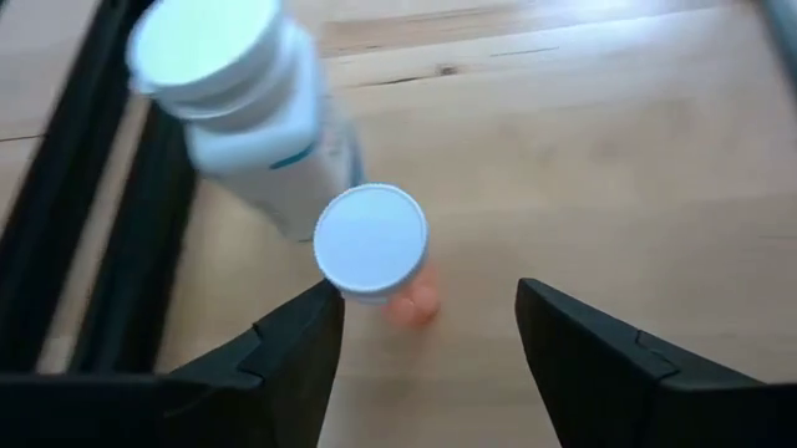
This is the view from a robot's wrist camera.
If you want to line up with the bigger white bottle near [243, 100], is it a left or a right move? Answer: left
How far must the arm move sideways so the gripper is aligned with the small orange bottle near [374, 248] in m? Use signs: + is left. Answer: 0.016
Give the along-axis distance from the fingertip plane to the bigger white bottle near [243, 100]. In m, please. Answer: 0.007
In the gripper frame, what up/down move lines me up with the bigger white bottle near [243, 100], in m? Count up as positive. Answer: 0.051
